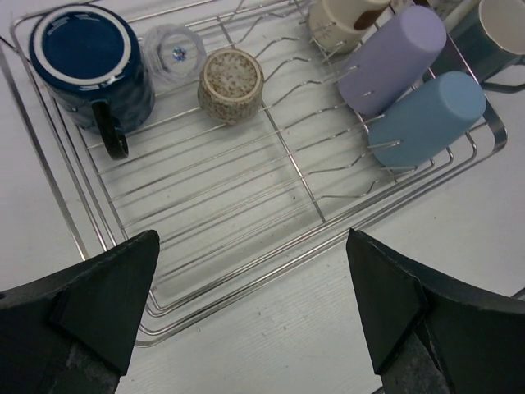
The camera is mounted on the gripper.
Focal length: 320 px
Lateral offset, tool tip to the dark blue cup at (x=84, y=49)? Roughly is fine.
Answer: 14cm left.
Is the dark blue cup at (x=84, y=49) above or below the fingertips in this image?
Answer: Above.
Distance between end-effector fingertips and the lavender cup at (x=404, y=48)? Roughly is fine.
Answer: 27cm.
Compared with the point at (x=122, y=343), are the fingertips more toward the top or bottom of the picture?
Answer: Top.
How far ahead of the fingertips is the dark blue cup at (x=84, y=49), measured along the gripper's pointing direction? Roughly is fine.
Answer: 18cm.
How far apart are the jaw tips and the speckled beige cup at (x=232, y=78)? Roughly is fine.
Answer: 23cm.
